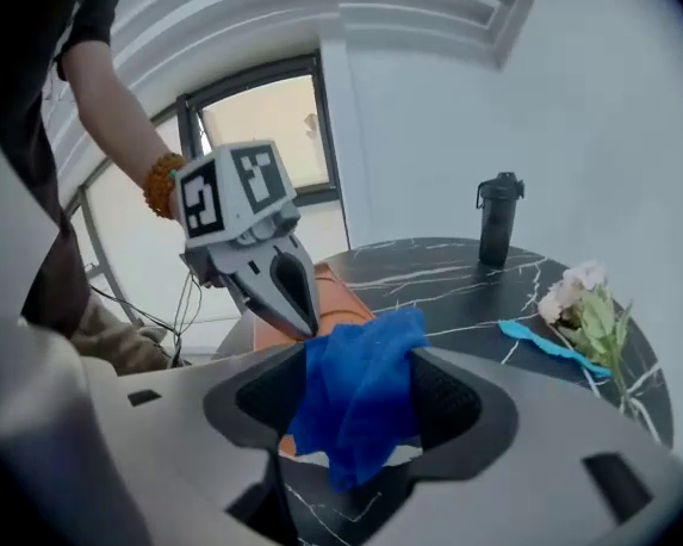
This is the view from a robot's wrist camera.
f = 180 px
Q1. Of the two, the surface at <235, 337> and the surface at <223, 177>, which is closest to the camera?
A1. surface at <223, 177>

Q2. What is the distance between the camera and the surface at <244, 206> (cm)? No need to be exact. Digits only.
A2. 11

Q3. distance camera the surface at <411, 277>
In cm, please. No need to be exact. Digits only.
A3. 39

Q4. Report the depth value at the surface at <203, 213>. In cm, please. No need to be exact. Digits only.
A4. 11

Q5. How far back from the lens is the surface at <298, 252> (cm)? No need to be exact. Digits only.
A5. 20

